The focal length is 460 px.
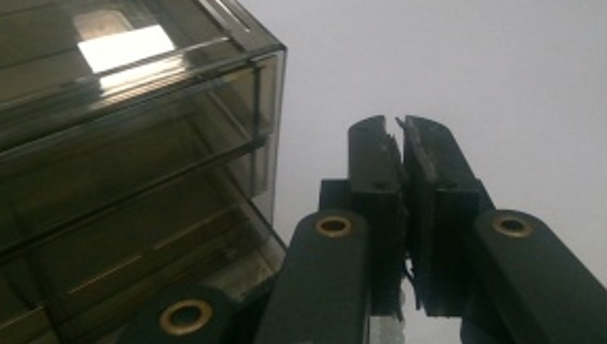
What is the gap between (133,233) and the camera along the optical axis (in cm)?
14.6

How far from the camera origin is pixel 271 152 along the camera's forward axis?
0.510 feet

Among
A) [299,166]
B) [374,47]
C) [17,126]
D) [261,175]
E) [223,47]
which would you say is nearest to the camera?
[17,126]

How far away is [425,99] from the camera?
0.275 meters

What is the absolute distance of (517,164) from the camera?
0.812 ft

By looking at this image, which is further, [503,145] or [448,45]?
[448,45]

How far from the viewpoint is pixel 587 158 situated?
25.6 cm

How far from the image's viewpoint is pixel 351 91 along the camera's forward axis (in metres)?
0.274

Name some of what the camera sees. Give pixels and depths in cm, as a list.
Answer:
- box [61,126]: 10.3 cm

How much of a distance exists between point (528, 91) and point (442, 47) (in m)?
0.067

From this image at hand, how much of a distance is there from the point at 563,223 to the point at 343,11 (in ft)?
0.682

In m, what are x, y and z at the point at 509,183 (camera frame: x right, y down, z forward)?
(0.112, 0.006, 0.238)

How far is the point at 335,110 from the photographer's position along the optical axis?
0.262 meters

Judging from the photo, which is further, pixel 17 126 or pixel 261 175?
pixel 261 175

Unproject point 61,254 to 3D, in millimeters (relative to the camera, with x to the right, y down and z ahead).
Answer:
(-66, 23, 133)

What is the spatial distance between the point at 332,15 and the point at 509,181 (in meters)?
0.172

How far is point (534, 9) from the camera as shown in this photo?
361 millimetres

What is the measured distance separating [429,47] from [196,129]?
0.231 meters
